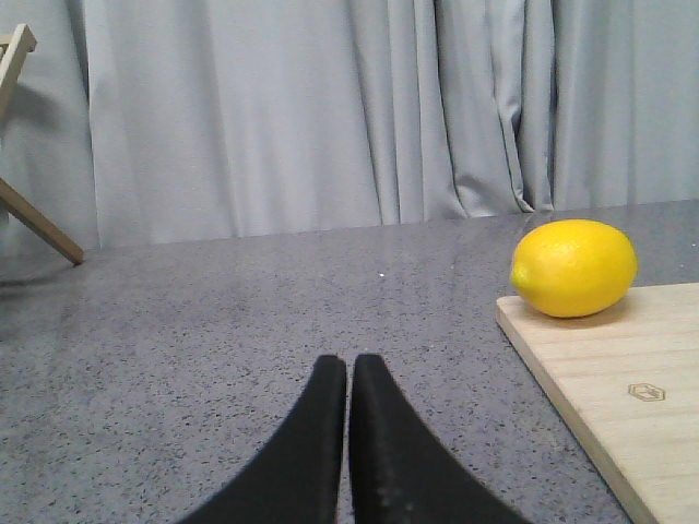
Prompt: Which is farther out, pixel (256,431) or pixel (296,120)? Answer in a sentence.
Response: Pixel (296,120) is further away.

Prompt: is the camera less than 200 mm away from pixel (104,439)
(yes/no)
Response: no

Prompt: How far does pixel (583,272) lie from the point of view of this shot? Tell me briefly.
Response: Depth: 337 mm.

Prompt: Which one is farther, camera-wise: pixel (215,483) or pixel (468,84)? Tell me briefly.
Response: Pixel (468,84).

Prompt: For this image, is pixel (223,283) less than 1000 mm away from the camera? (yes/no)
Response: yes

